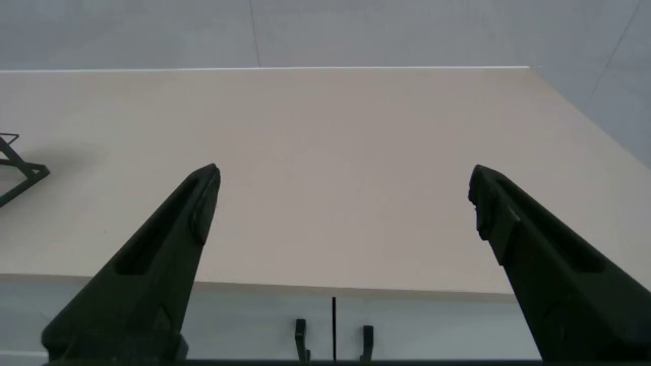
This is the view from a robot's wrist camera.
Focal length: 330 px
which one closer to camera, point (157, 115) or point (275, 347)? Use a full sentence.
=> The nearer to the camera, of point (157, 115) and point (275, 347), is point (275, 347).
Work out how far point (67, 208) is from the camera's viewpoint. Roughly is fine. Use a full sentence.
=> The camera's distance to point (67, 208) comes out to 15 inches.
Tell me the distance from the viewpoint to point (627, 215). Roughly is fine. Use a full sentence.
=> From the viewpoint of this photo, point (627, 215) is 15 inches away.
